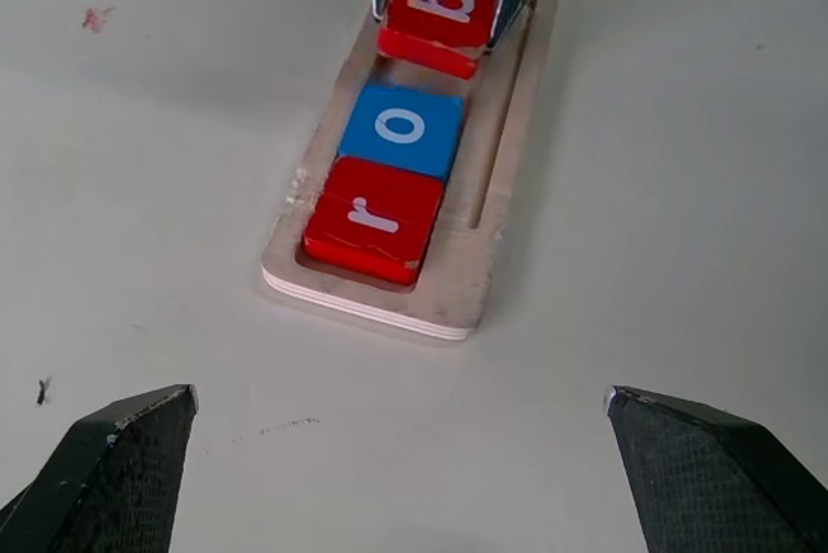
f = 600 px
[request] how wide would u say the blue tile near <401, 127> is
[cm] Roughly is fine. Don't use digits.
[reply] Three centimetres.
